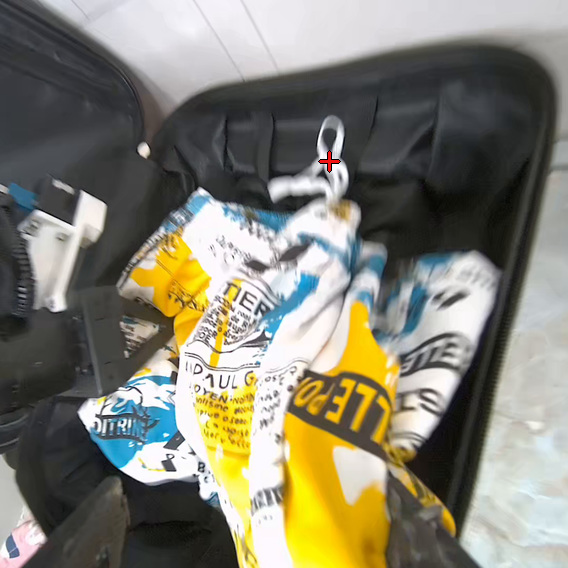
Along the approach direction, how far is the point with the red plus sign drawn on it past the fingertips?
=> 22.4 centimeters
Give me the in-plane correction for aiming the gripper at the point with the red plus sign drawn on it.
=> right: 7.1 centimeters, up: 5.4 centimeters
